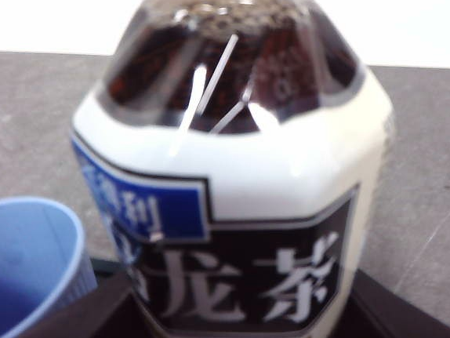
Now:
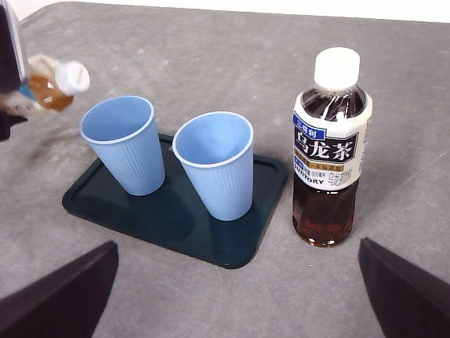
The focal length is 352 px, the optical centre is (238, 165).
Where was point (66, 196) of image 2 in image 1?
out of view
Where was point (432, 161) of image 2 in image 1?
[416, 256]
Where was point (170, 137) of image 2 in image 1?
out of view
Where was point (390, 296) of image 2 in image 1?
on the gripper
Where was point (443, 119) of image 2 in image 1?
[407, 188]
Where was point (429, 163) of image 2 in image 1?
[413, 261]
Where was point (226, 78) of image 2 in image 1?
hidden
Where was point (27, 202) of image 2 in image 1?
out of view
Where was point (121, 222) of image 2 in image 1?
out of view
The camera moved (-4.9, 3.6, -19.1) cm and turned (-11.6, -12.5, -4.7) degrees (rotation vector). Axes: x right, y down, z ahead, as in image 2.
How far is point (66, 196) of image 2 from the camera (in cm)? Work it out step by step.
In image 1: out of view, so can't triangulate
Depth ~ 46.1 cm
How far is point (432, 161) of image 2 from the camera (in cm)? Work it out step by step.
In image 1: (416, 256)
Lens distortion: small
Without the rotation = (416, 256) rotated by (11.6, 12.5, 4.7) degrees = (510, 209)
Disparity in x = 510 - 432 = 78 px
Pixels from centre = 510 - 238 = 272 px
Depth = (focal length * move right - pixels from centre * move ahead) / disparity = (352 * (-4.9) - 272 * (-19.1)) / 78 = (-1724.8 - (-5195.2)) / 78 = 3470.4 / 78 = 44.5 cm
